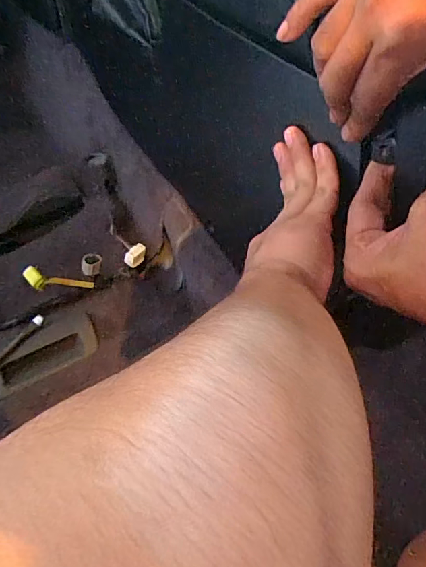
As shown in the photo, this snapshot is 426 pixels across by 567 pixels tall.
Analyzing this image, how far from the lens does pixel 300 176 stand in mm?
321

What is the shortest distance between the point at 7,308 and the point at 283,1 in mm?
513

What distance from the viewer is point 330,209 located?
0.965 ft

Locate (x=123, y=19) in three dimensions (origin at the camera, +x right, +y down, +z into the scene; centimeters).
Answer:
(-11.1, -32.6, 54.6)

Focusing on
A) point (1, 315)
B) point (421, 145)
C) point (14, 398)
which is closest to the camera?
point (421, 145)

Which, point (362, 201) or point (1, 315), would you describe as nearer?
point (362, 201)

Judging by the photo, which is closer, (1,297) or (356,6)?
(356,6)

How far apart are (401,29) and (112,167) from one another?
60.6 cm

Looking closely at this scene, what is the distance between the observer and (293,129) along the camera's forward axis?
0.33m

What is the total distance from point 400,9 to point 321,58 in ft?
0.17

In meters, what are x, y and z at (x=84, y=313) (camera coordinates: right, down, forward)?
(-0.173, 0.040, 0.595)

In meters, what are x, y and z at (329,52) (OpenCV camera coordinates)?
(0.061, -0.121, 0.232)

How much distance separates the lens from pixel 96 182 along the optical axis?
74.5 cm

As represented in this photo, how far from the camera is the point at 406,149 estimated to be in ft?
0.88

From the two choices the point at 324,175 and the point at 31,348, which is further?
the point at 31,348

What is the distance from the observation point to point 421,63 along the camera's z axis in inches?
8.15

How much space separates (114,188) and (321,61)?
53.2 centimetres

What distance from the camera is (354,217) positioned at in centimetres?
27.2

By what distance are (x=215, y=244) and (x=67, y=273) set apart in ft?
0.79

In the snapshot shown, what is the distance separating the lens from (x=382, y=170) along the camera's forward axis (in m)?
0.27

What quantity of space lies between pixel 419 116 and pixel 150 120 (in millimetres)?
443

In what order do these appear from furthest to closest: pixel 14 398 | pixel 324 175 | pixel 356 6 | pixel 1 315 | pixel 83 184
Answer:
1. pixel 83 184
2. pixel 1 315
3. pixel 14 398
4. pixel 324 175
5. pixel 356 6

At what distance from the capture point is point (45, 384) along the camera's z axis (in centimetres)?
54.3
